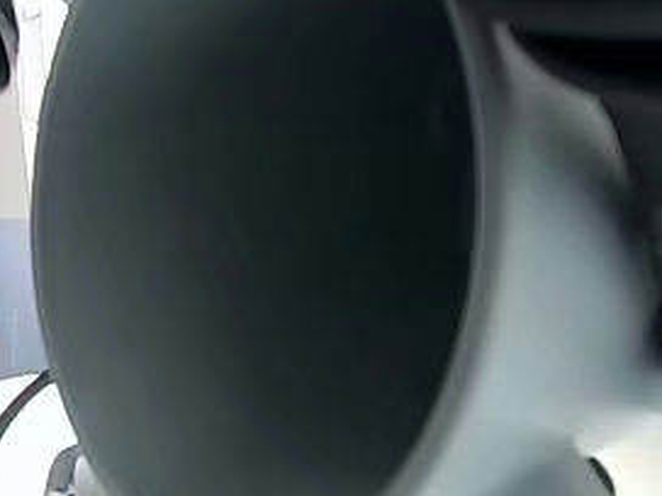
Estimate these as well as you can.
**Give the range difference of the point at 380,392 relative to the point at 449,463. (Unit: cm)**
Around 4.1 cm, I think.

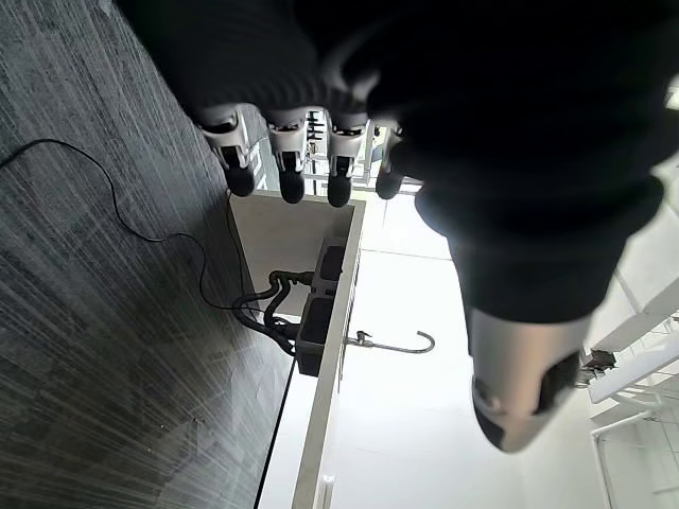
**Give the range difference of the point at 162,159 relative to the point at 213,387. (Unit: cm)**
Around -65.8 cm, I think.

